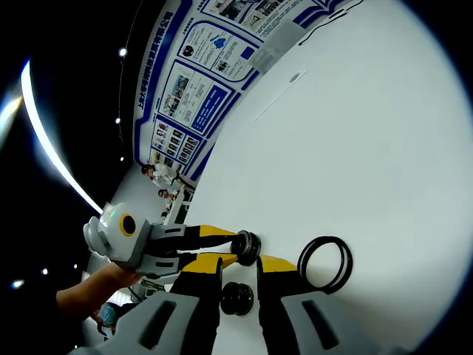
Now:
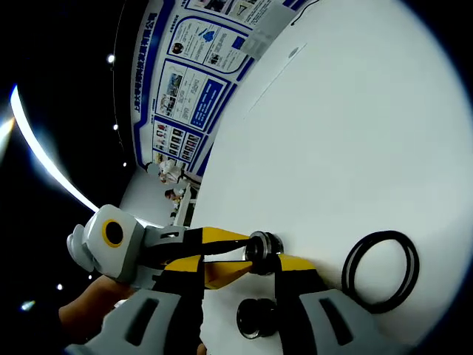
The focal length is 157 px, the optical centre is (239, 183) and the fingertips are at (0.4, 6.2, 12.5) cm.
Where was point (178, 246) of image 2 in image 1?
[180, 239]
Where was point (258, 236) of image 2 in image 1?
[242, 234]
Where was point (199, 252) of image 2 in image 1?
[197, 245]
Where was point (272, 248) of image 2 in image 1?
[252, 244]
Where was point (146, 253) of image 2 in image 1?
[152, 244]
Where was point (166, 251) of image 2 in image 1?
[170, 243]
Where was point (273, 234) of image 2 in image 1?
[255, 234]
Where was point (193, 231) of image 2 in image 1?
[192, 228]
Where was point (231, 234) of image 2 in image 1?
[222, 231]
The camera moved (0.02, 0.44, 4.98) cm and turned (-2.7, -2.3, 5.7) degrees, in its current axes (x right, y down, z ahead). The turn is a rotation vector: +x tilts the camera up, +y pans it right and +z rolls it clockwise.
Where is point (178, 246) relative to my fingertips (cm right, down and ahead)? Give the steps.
Same point in image 1: (180, 239)
Lens distortion: large, but it mostly cancels out here
Corrected for the turn = (180, 239) rotated by (2.7, 2.3, -5.7) degrees = (193, 235)
Parallax in x = 193 - 178 = 15 px
Pixels from centre = 193 - 239 = -46 px
Depth = (focal length · move right - pixels from centre · move ahead) / parallax = (157 · 0.02 - (-46) · 4.98) / 15 = (3.14 - (-229.08)) / 15 = 232.22 / 15 = 15.5 cm
Right of the camera ≈ -6.8 cm
Down from the camera ≈ 7.0 cm
From the fingertips = (right, down, depth) - fingertips = (-6.8, 7.0, 15.5) - (0.4, 6.2, 12.5) = (-7.2, 0.8, 3.0) cm
Between the fingers? no
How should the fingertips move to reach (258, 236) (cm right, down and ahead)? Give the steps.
Same point in image 1: (242, 234)
Lens distortion: small
Corrected for the turn = (242, 234) rotated by (2.7, 2.3, -5.7) degrees = (253, 225)
Parallax in y = 225 - 236 = -11 px
Pixels from centre = 225 - 183 = 42 px
Depth = (focal length · move down - pixels from centre · move ahead) / parallax = (157 · 0.44 - 42 · 4.98) / (-11) = (69.08 - 209.16) / (-11) = -140.08 / (-11) = 12.7 cm
Right of the camera ≈ 1.6 cm
Down from the camera ≈ 4.5 cm
From the fingertips = (right, down, depth) - fingertips = (1.6, 4.5, 12.7) - (0.4, 6.2, 12.5) = (1.2, -1.7, 0.2) cm
Between the fingers? maybe
